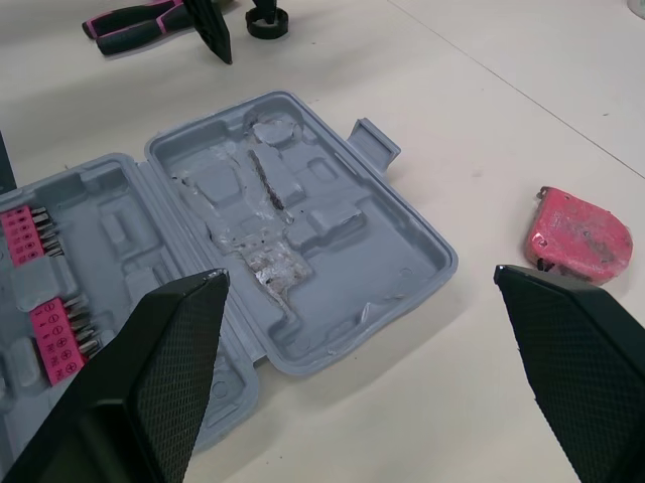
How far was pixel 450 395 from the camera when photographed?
199mm

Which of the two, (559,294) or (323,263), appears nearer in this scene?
(559,294)

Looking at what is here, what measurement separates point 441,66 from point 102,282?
0.340 m

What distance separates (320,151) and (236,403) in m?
0.180

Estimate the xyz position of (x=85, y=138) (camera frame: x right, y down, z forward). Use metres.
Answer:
(-0.186, -0.079, 0.306)

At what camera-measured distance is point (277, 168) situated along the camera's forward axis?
273 mm

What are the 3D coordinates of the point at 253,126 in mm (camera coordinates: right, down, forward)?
(-54, -87, 301)

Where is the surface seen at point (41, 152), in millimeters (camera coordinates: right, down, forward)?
(-213, -66, 296)

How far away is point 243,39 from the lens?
1.304 feet

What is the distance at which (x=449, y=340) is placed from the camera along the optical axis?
8.47 inches

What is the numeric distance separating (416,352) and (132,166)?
215mm

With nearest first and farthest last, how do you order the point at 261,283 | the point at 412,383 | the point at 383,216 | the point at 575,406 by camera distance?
the point at 575,406 < the point at 412,383 < the point at 261,283 < the point at 383,216

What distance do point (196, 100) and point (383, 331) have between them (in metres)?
0.250

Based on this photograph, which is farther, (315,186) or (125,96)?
(125,96)

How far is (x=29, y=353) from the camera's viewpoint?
19.3 cm

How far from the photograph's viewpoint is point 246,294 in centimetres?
21.6

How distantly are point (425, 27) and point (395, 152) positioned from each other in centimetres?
24.7

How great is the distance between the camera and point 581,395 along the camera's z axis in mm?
69

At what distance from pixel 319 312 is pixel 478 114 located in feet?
0.752

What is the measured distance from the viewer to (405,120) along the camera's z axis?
327 millimetres

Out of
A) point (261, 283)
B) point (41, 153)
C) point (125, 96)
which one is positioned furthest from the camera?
point (125, 96)

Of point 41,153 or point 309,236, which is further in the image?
point 41,153

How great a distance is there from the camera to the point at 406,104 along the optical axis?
34.0 cm
